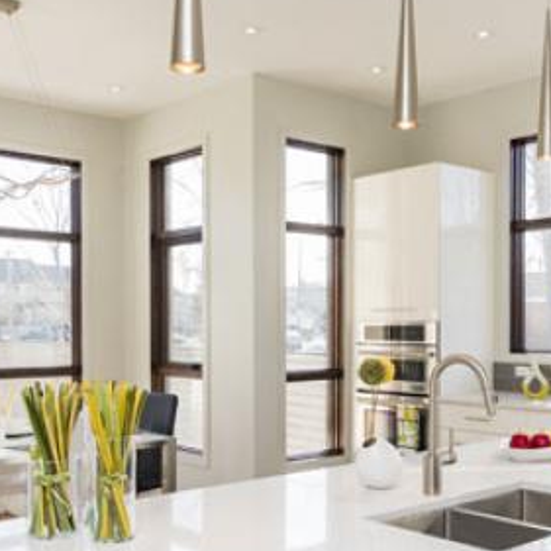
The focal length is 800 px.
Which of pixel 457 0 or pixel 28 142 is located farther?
pixel 28 142

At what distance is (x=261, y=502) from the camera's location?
2.02 meters

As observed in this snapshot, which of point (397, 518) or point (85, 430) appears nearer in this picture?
point (85, 430)

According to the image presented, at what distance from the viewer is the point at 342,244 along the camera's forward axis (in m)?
5.78

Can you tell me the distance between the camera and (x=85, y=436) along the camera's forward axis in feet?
5.33

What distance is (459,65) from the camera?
5121 mm

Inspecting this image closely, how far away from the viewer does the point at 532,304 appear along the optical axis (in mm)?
5291

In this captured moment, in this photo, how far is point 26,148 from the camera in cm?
588

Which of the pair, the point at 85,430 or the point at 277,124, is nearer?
the point at 85,430

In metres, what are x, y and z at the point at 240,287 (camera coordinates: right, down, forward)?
(-0.23, 0.08, 5.25)

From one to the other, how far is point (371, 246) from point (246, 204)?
0.92 metres

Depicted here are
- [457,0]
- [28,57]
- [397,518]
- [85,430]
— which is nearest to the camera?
[85,430]

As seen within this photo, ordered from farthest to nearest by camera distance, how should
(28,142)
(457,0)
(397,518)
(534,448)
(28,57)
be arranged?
(28,142), (28,57), (457,0), (534,448), (397,518)

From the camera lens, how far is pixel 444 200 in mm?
5079

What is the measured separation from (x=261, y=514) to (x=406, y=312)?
11.2ft

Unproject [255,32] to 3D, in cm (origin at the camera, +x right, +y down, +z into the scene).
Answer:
(-11, -131, 449)

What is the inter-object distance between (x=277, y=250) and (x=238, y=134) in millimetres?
799

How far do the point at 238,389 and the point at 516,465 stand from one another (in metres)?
2.88

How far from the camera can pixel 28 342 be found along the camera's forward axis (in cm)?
588

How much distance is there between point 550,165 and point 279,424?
95.4 inches

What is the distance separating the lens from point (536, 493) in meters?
2.25

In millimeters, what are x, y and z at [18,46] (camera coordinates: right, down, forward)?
(-1475, -1306, 4748)

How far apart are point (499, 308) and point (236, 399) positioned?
1.87m
